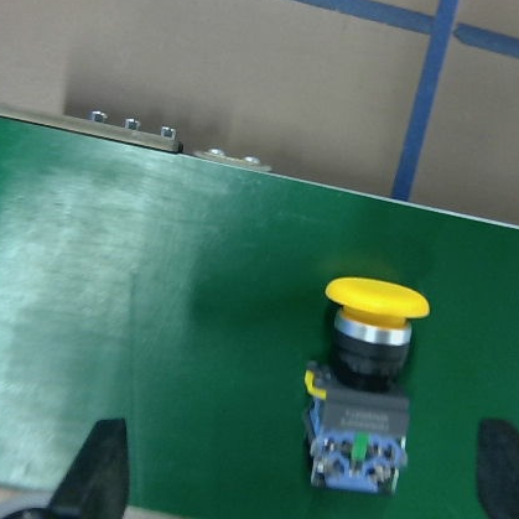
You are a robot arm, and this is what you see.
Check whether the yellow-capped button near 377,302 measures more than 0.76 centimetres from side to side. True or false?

true

